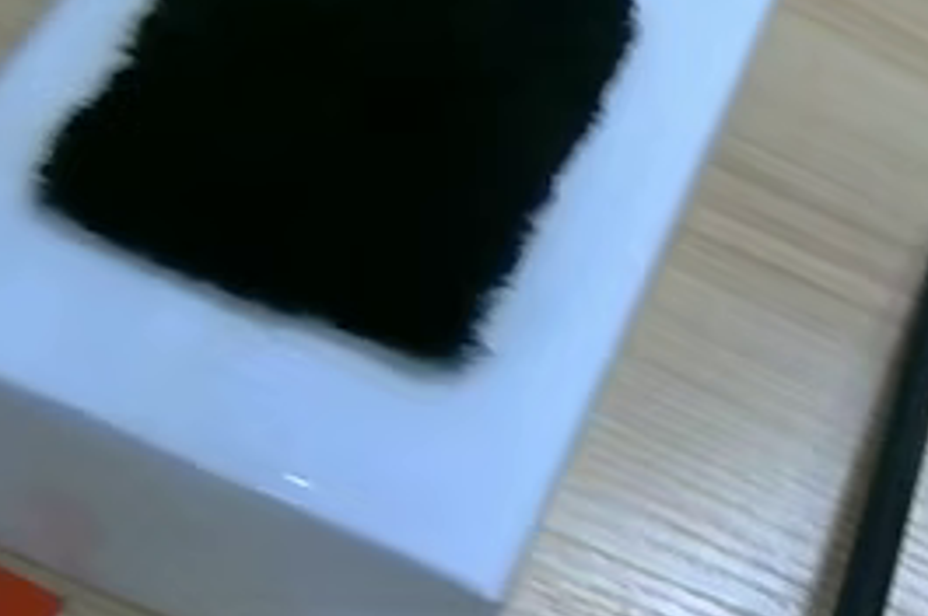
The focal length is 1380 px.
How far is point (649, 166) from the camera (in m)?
0.244
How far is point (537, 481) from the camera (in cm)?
21.6
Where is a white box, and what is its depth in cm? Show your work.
Pixel: (320, 498)
Edges: (2, 74), (615, 352)
Size in pixels = √((615 - 2)² + (352 - 74)²) = 673 px
Real size ≈ 11.0 cm
Distance from the camera = focal length × real size / size in pixels = 1380 × 11.0 / 673 = 22.6 cm
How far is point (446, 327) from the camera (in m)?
0.219
